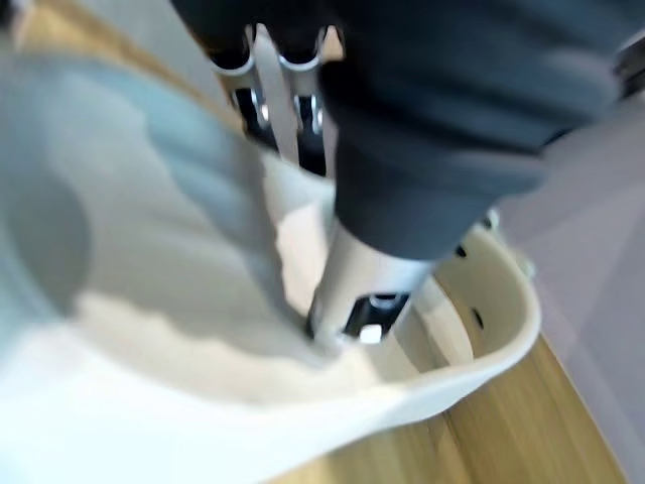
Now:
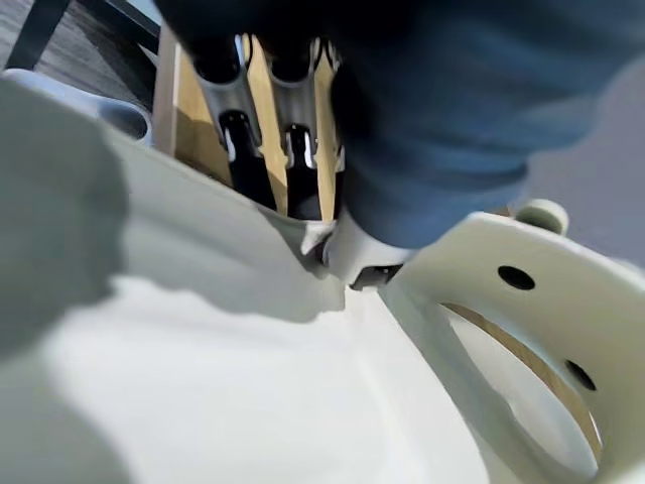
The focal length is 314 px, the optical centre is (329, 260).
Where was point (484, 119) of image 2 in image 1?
on the gripper
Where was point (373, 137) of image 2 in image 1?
on the gripper
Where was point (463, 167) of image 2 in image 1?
on the gripper
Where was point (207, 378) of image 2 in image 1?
out of view
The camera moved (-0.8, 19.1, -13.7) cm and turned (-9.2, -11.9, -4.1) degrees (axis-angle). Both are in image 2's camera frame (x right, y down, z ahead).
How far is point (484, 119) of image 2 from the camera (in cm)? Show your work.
Same point in image 1: it moves with the camera, so can't triangulate
Depth by eye ≈ 5.5 cm
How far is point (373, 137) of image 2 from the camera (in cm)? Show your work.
Same point in image 1: it moves with the camera, so can't triangulate
Depth by eye ≈ 6.7 cm
